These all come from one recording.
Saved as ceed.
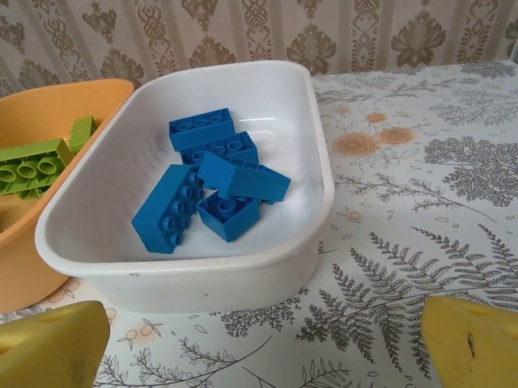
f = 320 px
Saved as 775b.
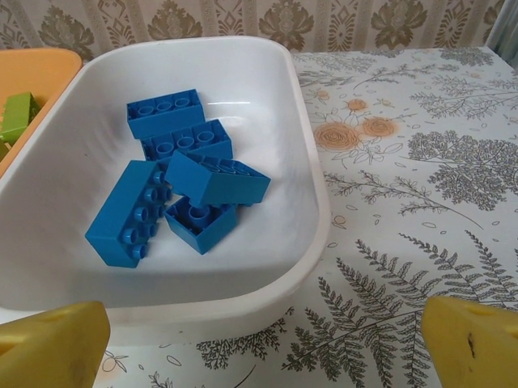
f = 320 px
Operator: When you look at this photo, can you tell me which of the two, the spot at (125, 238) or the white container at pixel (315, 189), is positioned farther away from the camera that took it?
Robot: The spot at (125, 238).
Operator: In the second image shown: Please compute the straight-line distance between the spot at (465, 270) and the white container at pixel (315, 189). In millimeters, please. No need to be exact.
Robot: 115 millimetres.
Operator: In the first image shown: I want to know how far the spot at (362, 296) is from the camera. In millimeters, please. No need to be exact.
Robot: 185 millimetres.
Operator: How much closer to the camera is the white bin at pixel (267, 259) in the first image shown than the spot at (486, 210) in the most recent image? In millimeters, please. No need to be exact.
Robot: 80 millimetres.
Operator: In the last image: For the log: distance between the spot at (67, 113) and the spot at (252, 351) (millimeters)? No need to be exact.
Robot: 192 millimetres.
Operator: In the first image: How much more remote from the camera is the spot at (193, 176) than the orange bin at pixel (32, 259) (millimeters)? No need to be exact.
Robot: 57 millimetres.
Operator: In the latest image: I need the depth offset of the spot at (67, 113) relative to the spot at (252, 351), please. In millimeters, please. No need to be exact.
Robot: 50 millimetres.
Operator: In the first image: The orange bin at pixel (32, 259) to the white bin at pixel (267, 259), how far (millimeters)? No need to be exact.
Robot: 148 millimetres.
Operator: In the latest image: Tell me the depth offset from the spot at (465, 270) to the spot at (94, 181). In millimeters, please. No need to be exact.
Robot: 48 millimetres.
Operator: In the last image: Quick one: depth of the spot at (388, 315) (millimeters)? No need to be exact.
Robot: 171 millimetres.
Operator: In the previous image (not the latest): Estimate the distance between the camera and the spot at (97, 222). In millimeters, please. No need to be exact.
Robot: 212 millimetres.
